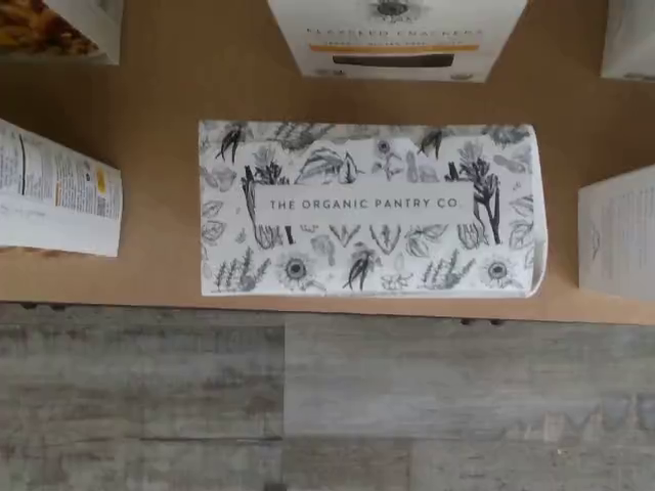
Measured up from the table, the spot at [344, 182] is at 19 cm.
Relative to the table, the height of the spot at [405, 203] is 19 cm.
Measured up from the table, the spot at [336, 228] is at 19 cm.
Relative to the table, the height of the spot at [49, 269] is 0 cm.
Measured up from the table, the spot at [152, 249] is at 0 cm.
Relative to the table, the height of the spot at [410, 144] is 19 cm.
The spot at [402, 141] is 19 cm above the table.
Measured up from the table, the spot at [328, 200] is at 19 cm.
